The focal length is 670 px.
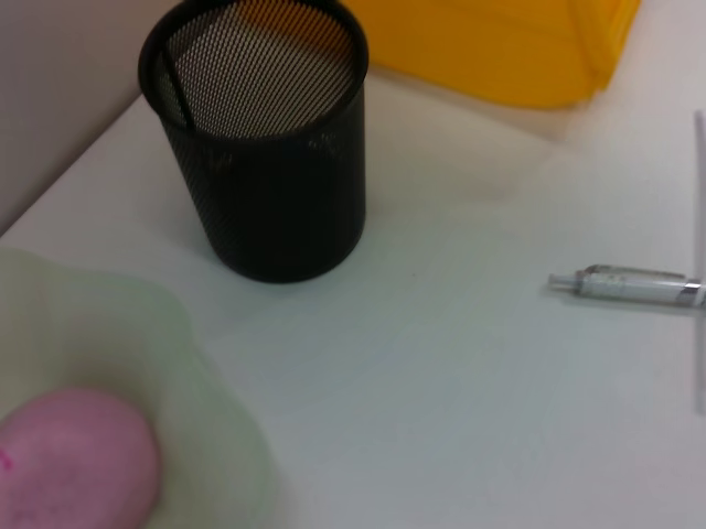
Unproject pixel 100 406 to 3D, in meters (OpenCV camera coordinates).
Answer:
(-0.089, 0.050, 0.245)

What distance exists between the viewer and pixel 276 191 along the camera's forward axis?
0.839ft

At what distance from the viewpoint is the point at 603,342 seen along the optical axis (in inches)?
11.68

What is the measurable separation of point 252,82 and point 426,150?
0.103 metres

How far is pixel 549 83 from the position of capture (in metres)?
0.333

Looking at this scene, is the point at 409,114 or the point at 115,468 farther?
the point at 409,114

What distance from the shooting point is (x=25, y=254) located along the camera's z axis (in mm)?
260

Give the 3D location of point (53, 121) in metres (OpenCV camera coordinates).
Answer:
(-0.145, -0.072, 0.337)

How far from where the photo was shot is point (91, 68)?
343mm

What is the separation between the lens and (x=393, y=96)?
14.72 inches

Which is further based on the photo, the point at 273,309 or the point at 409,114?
the point at 409,114

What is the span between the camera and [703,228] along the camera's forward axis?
0.325 metres

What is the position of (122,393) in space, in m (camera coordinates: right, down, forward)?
(-0.086, 0.049, 0.262)

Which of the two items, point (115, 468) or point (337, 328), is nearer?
point (115, 468)

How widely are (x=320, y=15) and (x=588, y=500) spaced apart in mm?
217

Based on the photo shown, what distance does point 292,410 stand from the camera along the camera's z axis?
0.934ft

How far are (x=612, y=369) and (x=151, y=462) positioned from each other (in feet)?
0.629

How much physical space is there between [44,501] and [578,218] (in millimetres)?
258

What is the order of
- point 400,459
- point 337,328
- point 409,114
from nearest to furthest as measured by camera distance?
point 400,459
point 337,328
point 409,114

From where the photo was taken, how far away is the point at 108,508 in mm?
229

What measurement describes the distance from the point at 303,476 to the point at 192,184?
0.126 meters

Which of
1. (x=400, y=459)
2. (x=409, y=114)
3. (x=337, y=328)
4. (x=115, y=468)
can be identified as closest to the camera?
(x=115, y=468)

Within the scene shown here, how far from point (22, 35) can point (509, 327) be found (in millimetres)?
252
